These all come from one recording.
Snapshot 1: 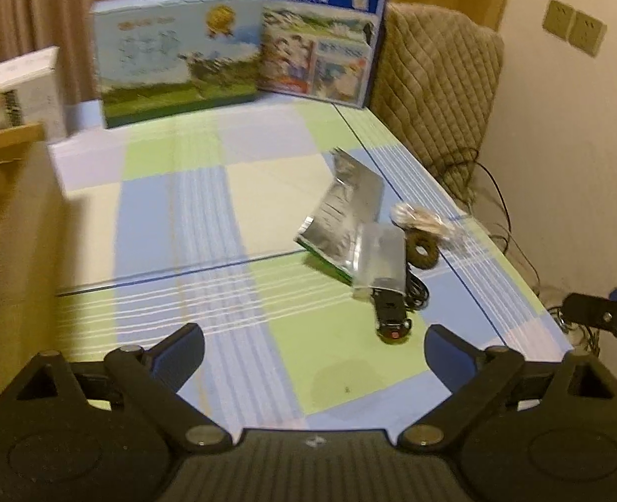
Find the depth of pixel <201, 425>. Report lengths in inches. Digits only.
2.5
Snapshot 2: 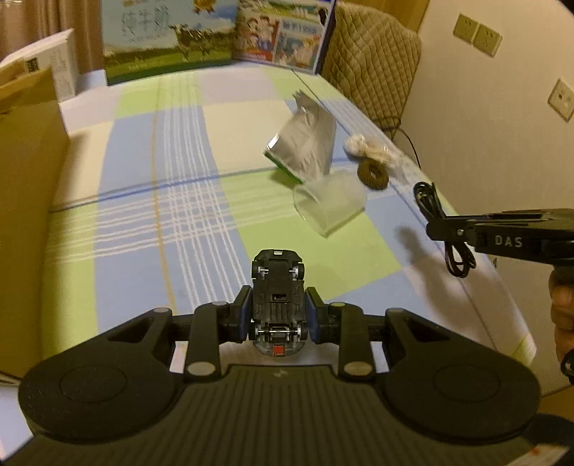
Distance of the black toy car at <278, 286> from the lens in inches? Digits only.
5.8
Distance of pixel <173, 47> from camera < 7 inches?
no
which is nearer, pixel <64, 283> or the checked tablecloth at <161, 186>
pixel <64, 283>
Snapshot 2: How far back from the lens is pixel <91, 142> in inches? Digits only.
11.7
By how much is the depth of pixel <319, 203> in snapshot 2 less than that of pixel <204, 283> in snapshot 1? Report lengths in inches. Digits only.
2.5
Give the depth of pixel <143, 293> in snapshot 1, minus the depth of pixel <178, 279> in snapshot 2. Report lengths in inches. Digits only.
5.1
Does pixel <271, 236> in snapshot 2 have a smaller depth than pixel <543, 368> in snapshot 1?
no
